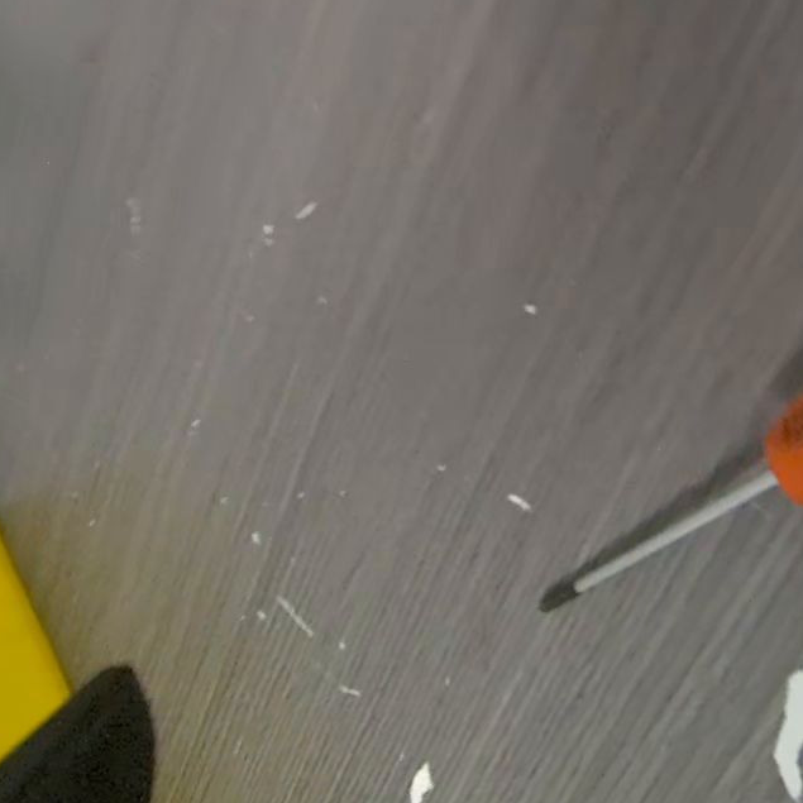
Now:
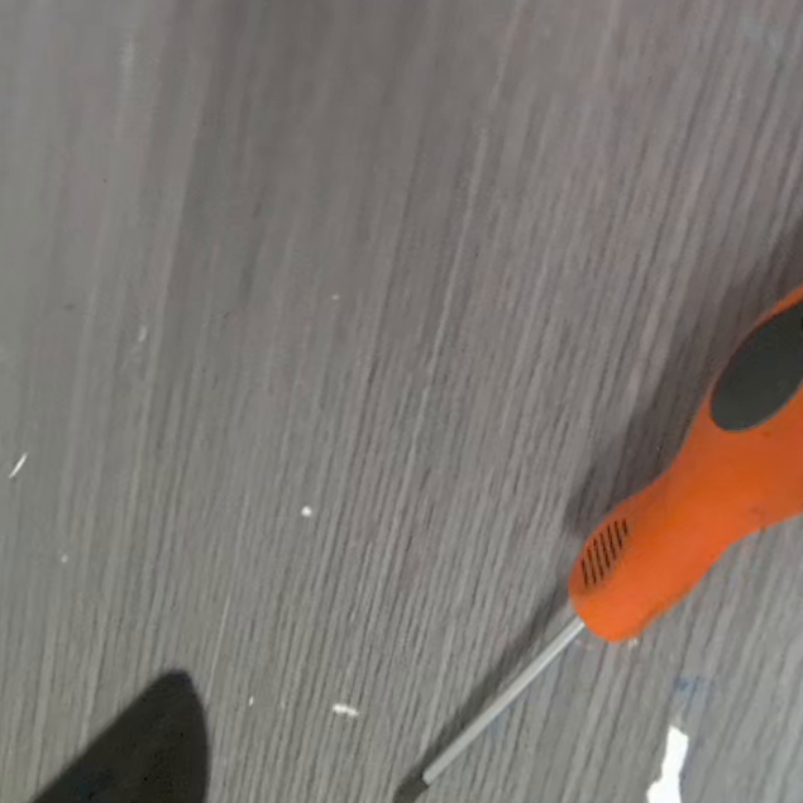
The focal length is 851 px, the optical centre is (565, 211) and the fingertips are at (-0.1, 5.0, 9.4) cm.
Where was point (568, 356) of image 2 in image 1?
out of view
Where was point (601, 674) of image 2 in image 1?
[772, 543]
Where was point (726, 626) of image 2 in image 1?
out of view
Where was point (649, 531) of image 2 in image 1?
out of view
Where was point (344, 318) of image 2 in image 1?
[609, 133]
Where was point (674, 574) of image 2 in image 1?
out of view
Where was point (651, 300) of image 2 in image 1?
out of view
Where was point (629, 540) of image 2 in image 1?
out of view
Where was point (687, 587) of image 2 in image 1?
out of view
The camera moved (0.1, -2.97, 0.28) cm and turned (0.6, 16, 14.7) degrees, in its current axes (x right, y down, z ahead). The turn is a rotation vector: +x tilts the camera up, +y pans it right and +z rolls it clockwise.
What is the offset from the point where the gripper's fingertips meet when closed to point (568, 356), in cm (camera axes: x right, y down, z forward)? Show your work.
Same point in image 1: out of view, so can't triangulate
Estimated depth ≈ 16.1 cm
Right of the camera = (x - centre x) · depth / focal length = (568 - 565) · 16.1 / 851 = 0.1 cm
Down from the camera = (y - centre y) · depth / focal length = (356 - 211) · 16.1 / 851 = 2.7 cm
From the fingertips = (right, down, depth) - fingertips = (0.1, 2.7, 16.1) - (-0.1, 5.0, 9.4) = (0.2, -2.3, 6.7) cm
If I closed now, would that point be between the fingertips? no
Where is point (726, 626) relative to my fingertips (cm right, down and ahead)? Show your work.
Same point in image 1: out of view, so can't triangulate
Estimated depth ≈ 15.8 cm
Right of the camera ≈ 3.0 cm
Down from the camera ≈ 7.2 cm
From the fingertips = (right, down, depth) - fingertips = (3.0, 7.2, 15.8) - (-0.1, 5.0, 9.4) = (3.1, 2.2, 6.4) cm
If I closed now, would that point be between the fingertips? no
